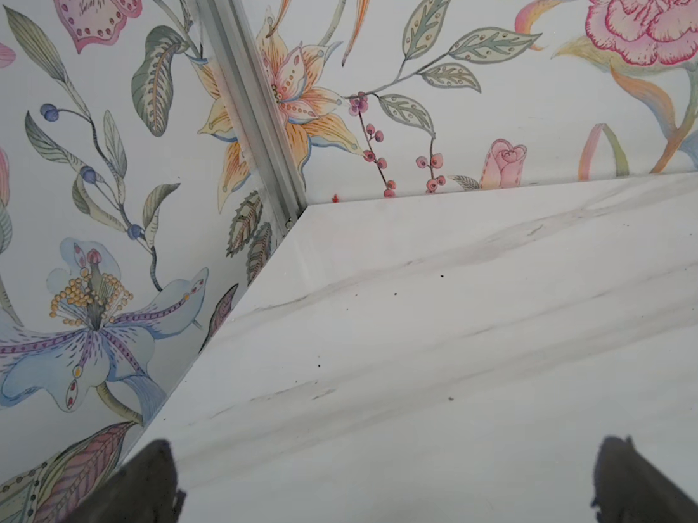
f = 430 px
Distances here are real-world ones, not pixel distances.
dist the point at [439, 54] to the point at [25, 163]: 37.0 centimeters
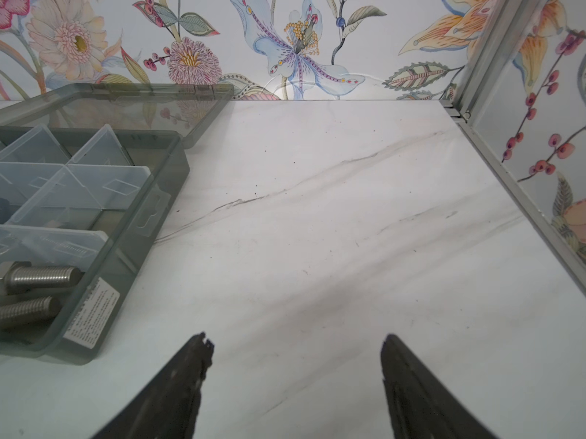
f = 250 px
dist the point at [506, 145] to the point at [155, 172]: 46.0 centimeters
